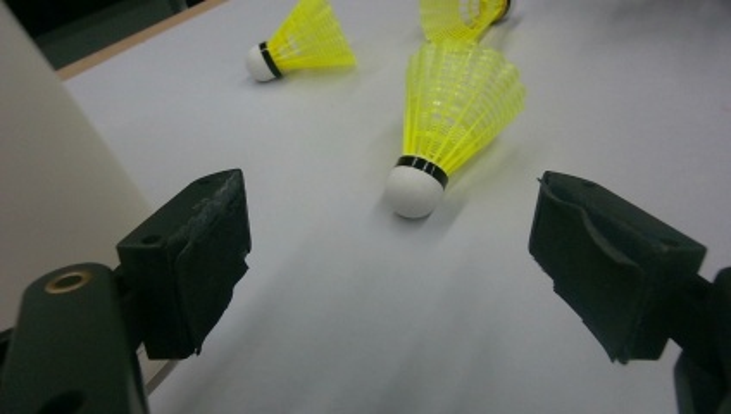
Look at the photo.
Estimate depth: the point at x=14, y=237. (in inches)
~3.6 in
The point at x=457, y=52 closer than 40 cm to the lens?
yep
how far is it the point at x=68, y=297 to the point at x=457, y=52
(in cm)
~18.0 cm
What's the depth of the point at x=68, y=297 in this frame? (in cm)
~6.3 cm
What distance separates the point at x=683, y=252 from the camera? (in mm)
~65 mm
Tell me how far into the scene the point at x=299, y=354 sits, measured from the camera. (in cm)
~14.4 cm
